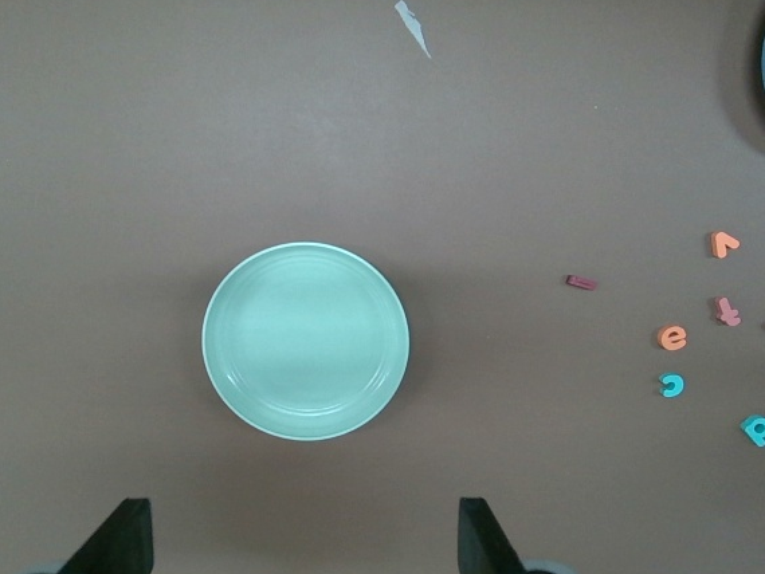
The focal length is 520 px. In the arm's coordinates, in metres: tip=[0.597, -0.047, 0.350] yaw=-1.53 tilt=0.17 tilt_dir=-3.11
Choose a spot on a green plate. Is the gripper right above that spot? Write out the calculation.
Green plate: at (306, 334)
Spot straight below the gripper: (328, 285)
Gap right in the image ≈ -0.023 m
Gap up in the image ≈ -0.049 m
Image right, in the arm's axes = (cos(yaw), sin(yaw)) = (cos(-1.53), sin(-1.53)) = (0.041, -0.999)
Image up, in the arm's axes = (-sin(yaw), cos(yaw)) = (0.999, 0.041)
Move = gap right · image right + gap up · image up = -0.023 · (0.041, -0.999) + (-0.049) · (0.999, 0.041) = (-0.050, 0.021) m
Target = tip + move = (0.597, -0.047) + (-0.050, 0.021) = (0.547, -0.026) m
Distance to move = √((-0.050)² + 0.021²) = 0.054 m
Lined up (within 0.02 m)? 0.054 ≥ 0.02, so no
